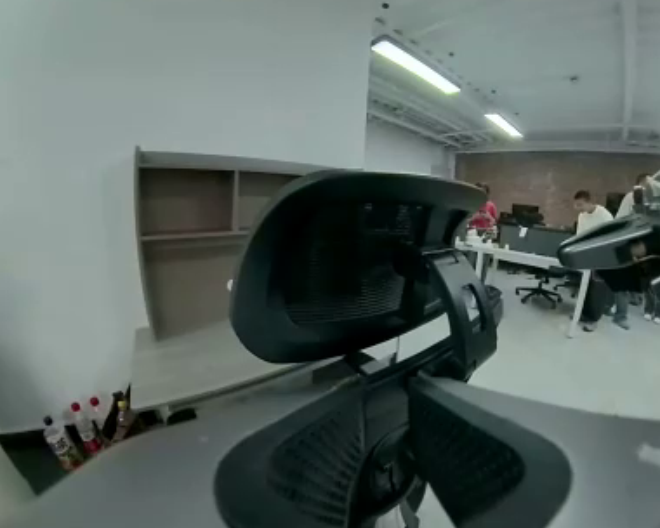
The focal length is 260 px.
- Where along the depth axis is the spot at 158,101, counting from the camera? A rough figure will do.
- 76 centimeters from the camera.
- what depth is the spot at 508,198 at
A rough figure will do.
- Maybe 458 centimeters.
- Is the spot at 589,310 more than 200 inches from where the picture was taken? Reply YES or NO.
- NO
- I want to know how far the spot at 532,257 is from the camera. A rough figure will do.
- Maybe 218 centimeters.
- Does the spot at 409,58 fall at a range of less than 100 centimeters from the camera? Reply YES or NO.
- NO
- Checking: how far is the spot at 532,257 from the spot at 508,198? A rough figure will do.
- Somewhere around 320 centimeters.
